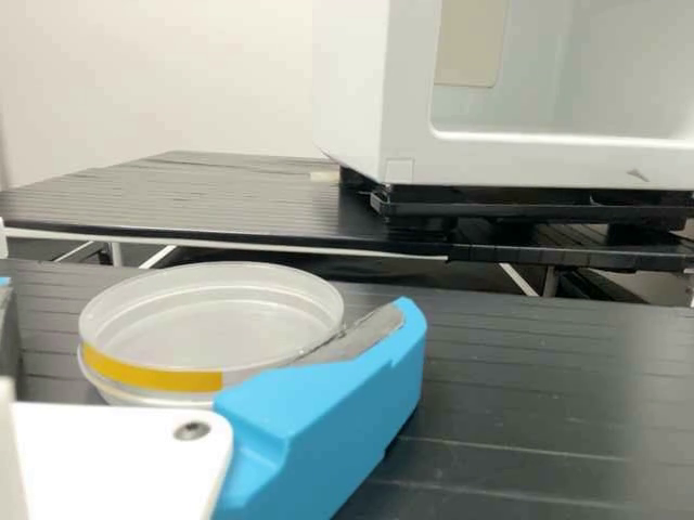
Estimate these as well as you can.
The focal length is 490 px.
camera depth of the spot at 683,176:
335mm
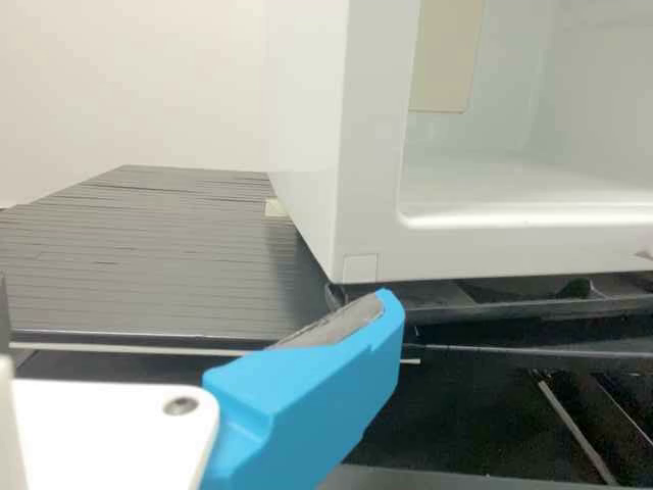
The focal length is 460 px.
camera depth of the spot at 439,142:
525mm
